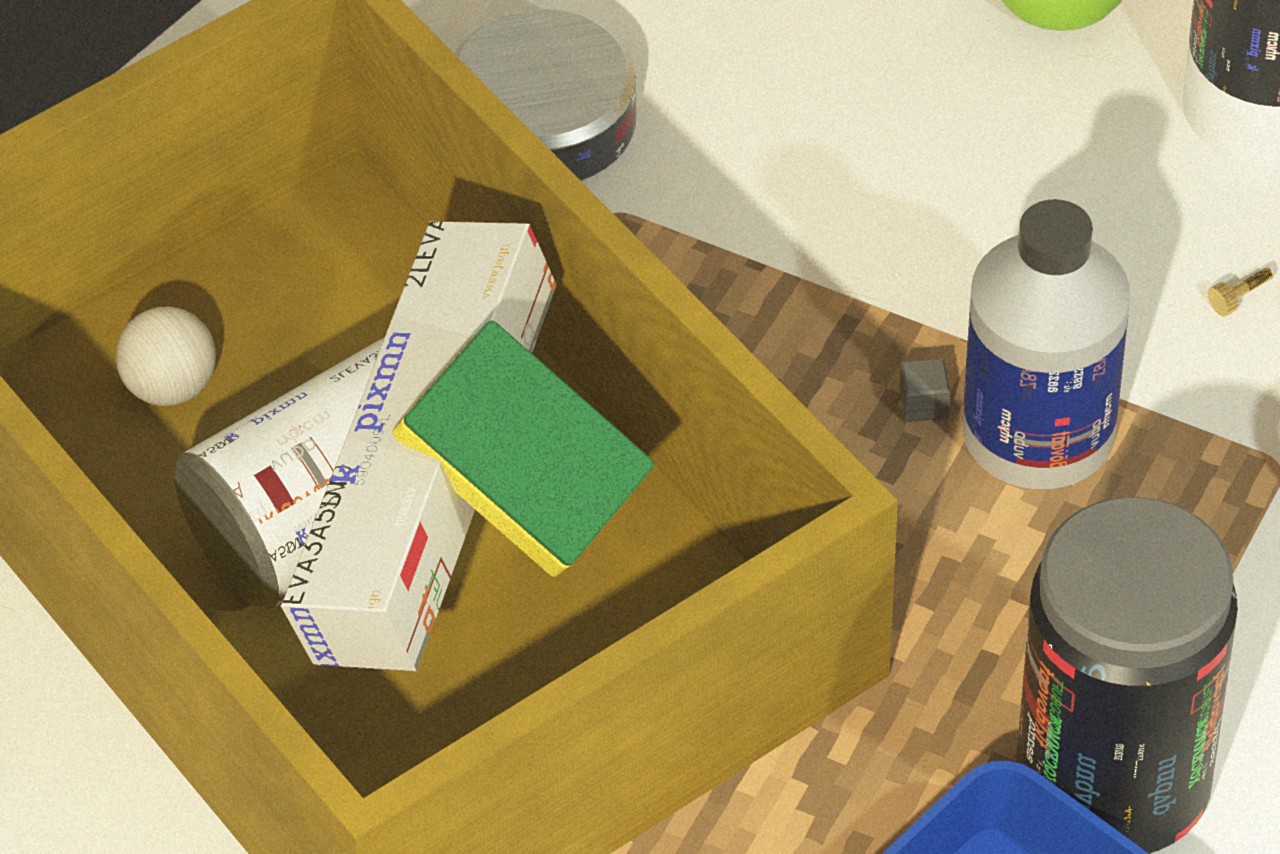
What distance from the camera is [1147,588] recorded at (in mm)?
1780

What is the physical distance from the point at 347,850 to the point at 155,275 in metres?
0.396

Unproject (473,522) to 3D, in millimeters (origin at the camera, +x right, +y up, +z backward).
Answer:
(-71, -41, -1984)

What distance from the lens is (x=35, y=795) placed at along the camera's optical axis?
1905mm

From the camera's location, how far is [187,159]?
2.036 metres

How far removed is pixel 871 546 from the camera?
1.852 m

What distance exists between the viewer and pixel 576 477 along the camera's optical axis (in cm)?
185.7

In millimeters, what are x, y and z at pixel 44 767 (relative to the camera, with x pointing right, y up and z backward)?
(-244, -139, -1913)

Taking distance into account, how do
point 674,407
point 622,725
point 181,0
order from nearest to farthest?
point 622,725, point 674,407, point 181,0

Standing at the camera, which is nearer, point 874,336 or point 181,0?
point 874,336

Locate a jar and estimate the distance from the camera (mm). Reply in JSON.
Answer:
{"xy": [1129, 665], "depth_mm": 1772}

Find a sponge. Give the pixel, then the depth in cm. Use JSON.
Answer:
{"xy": [524, 448], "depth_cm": 185.3}

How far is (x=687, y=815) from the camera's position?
189.4cm

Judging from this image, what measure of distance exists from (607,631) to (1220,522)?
0.871 feet

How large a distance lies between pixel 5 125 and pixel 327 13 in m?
1.028

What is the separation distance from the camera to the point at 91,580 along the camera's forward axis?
6.158 feet

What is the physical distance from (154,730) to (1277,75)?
573 mm

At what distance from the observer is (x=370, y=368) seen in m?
1.943
